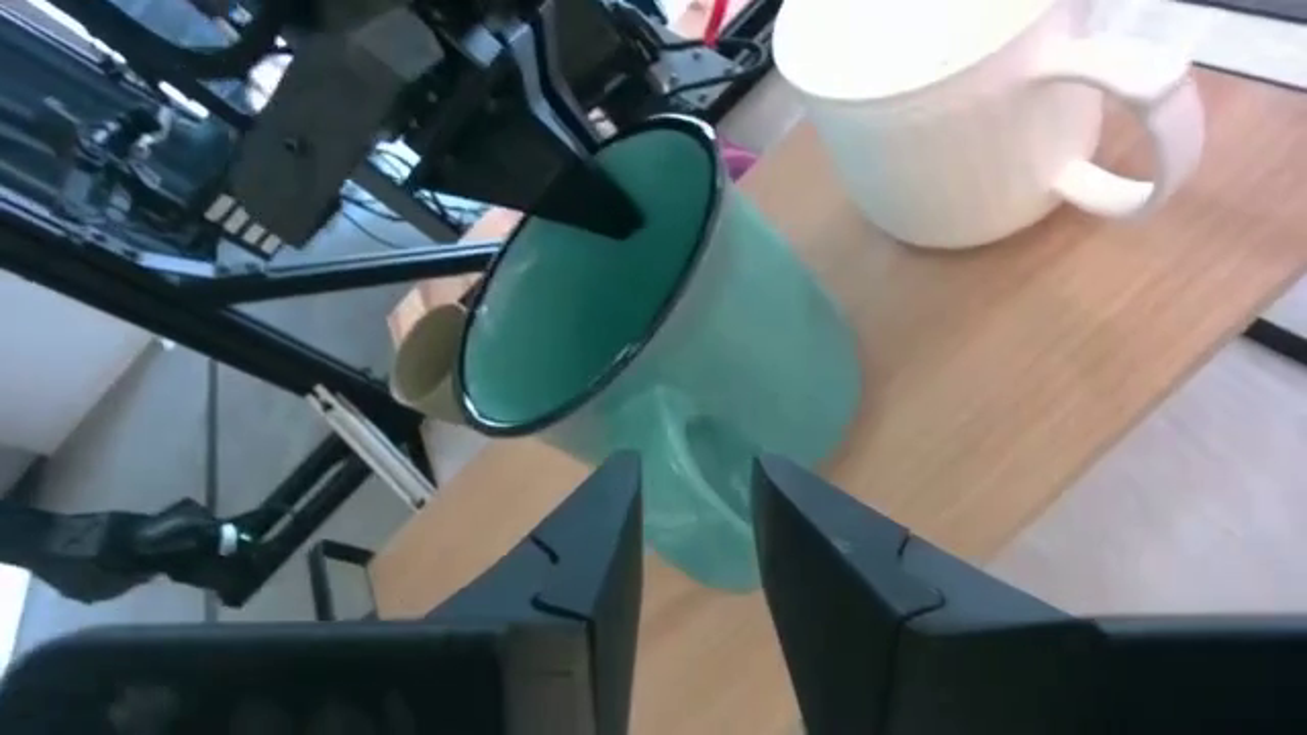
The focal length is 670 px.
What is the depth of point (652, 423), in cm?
17.7
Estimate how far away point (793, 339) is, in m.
0.199
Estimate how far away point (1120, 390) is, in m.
0.192
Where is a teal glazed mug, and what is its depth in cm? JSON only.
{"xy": [660, 344], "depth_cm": 16.6}
